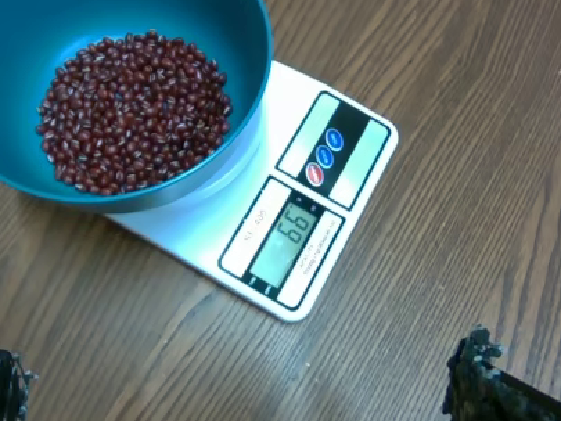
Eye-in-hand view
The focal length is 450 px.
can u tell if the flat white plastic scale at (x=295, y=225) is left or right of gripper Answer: Right
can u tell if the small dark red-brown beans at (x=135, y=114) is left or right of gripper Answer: Left
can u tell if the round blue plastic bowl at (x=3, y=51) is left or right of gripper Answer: Left
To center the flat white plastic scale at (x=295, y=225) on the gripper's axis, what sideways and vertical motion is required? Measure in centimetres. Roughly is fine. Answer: Right 3 cm and down 5 cm
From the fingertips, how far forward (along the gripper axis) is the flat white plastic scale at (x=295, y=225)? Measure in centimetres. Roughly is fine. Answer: Approximately 18 cm
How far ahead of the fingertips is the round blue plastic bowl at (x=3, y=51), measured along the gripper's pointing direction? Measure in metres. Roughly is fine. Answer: Approximately 0.20 m
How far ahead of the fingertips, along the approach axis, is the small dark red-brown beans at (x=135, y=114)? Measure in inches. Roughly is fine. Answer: Approximately 8 in
